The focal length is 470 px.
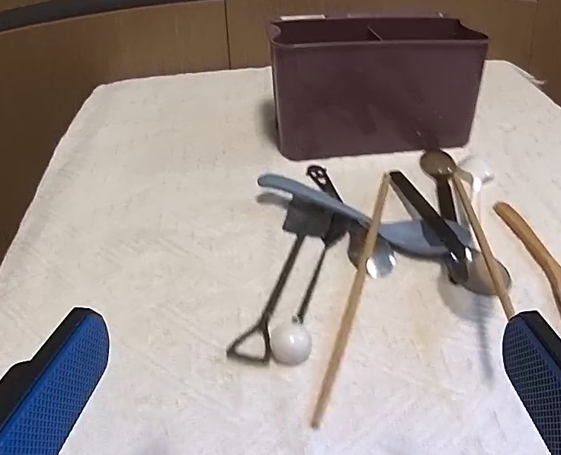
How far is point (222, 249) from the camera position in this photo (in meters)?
0.318

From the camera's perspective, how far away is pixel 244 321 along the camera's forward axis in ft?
0.886

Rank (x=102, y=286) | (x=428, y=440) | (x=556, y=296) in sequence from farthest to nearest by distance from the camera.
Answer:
1. (x=102, y=286)
2. (x=556, y=296)
3. (x=428, y=440)

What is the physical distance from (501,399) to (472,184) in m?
0.193

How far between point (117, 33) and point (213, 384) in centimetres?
48.7

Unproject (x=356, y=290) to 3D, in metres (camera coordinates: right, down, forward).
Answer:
(0.046, 0.039, 0.282)

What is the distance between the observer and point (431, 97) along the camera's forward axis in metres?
0.372

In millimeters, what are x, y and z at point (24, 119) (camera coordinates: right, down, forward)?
(-382, -149, 609)

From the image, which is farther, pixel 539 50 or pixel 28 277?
pixel 539 50

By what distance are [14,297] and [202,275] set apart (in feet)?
0.441

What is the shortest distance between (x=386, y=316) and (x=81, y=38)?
52.2 centimetres

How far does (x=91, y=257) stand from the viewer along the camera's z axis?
31.3 cm

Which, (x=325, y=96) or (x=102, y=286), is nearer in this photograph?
(x=102, y=286)

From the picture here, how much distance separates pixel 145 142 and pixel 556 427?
42.0 cm

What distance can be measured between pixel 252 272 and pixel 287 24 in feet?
0.755

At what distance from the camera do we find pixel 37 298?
28.2cm

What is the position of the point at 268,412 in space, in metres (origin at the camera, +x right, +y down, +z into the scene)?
(-0.007, 0.093, 0.223)

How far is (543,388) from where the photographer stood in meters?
0.085

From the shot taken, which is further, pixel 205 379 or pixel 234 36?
pixel 234 36

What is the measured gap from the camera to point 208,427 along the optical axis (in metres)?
0.217

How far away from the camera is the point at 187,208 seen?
0.354m

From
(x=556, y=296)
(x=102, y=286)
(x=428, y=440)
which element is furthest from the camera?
(x=102, y=286)

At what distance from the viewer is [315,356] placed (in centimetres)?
24.9
